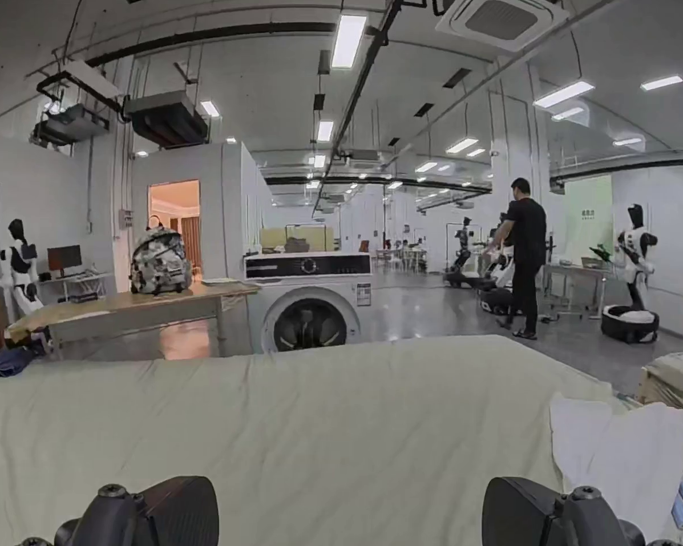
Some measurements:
Of point 340,47 and point 326,397, the one nearer the lens is point 326,397.
From the viewpoint of this photo, point 297,393 is 0.66 meters away.
Between point 569,271 and point 381,223, the nearer to the camera turns out to be point 569,271.
Going straight from point 569,129 to point 569,271 covers 4.72 meters.
Between point 340,47 and point 297,393, the distance is 4.24 meters.
